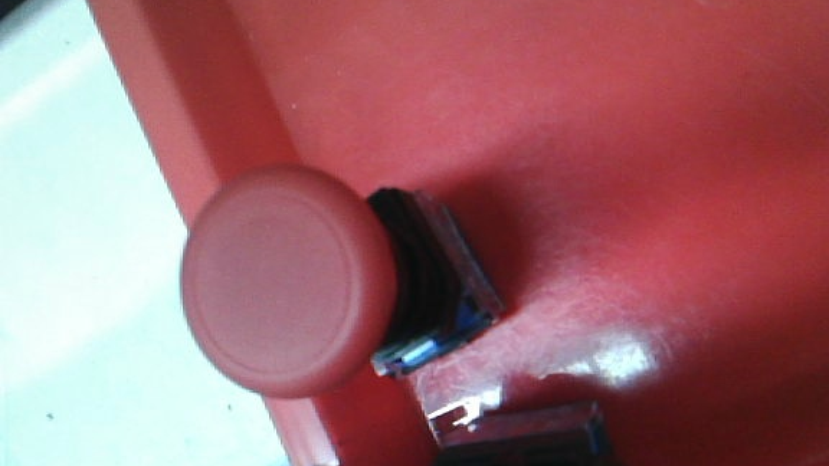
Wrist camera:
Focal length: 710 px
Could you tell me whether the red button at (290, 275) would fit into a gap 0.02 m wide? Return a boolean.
false
